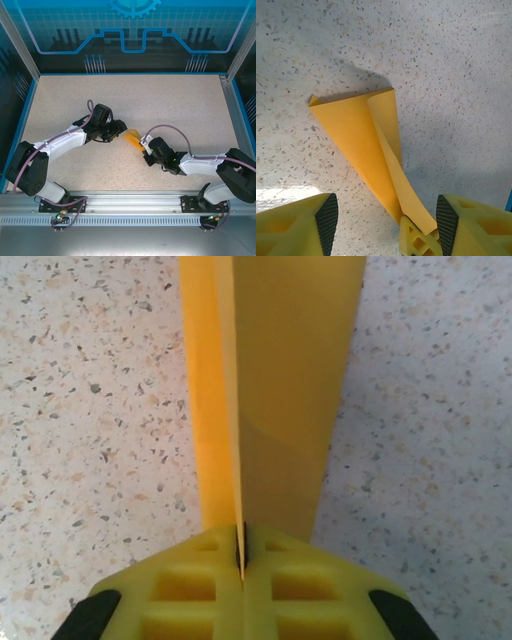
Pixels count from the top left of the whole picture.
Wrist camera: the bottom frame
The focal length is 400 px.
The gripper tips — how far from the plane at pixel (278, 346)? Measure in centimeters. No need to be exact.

7

